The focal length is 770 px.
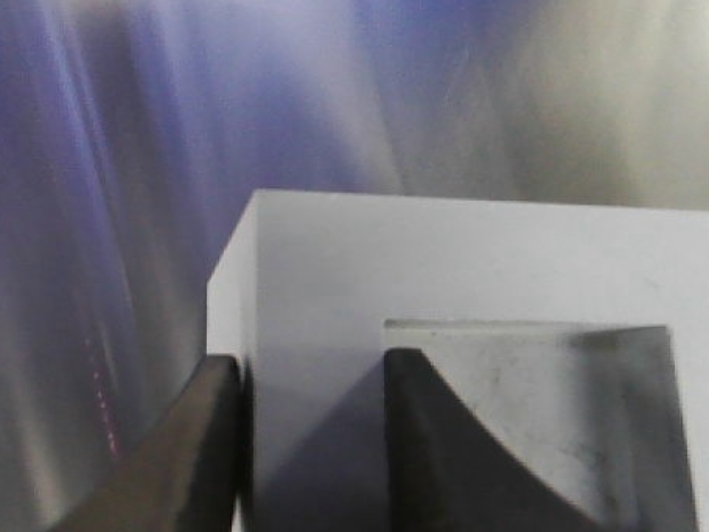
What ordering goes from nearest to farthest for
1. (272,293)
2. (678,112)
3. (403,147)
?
(272,293), (403,147), (678,112)

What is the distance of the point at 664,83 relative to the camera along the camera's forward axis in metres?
0.335

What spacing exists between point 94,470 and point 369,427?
0.151 meters

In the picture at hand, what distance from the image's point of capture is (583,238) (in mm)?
134

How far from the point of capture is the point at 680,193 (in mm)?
319

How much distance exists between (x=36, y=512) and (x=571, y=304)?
175mm

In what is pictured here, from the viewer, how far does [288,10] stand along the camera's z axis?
306 millimetres

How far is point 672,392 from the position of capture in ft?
0.425

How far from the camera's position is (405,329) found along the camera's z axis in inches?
5.09

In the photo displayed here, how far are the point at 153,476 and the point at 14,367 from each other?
0.184 m

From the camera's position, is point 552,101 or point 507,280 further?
point 552,101

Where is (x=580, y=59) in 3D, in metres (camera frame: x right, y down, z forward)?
(0.096, -0.087, 0.327)

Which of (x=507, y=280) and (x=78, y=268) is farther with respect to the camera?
(x=78, y=268)

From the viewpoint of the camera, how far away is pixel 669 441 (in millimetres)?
130

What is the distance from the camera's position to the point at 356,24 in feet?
1.013

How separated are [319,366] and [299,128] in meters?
0.186

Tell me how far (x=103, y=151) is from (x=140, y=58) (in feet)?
0.133

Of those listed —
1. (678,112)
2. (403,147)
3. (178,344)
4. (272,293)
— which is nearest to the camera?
(272,293)

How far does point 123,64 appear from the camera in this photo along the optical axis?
280 millimetres

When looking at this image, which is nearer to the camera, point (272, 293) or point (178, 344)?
point (272, 293)

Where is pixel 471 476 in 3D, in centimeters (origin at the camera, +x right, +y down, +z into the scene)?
(1.2, 2.2, 8.5)

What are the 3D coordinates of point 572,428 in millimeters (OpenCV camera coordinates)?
(37, 27, 136)

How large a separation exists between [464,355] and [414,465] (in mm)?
39
